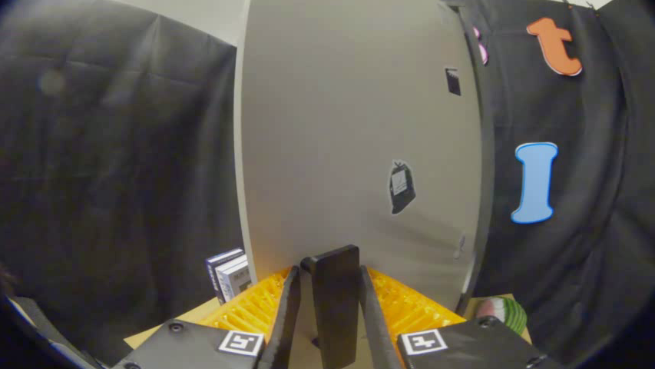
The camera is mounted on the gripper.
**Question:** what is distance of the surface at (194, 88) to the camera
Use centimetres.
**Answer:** 87.5 centimetres

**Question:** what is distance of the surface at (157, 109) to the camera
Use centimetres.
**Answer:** 75.9 centimetres

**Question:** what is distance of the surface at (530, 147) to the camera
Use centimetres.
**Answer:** 60.2 centimetres

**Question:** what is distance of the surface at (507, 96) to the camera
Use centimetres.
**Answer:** 60.4 centimetres

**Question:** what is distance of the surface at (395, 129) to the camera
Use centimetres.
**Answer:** 18.4 centimetres

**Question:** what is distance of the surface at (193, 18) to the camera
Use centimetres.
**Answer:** 96.3 centimetres

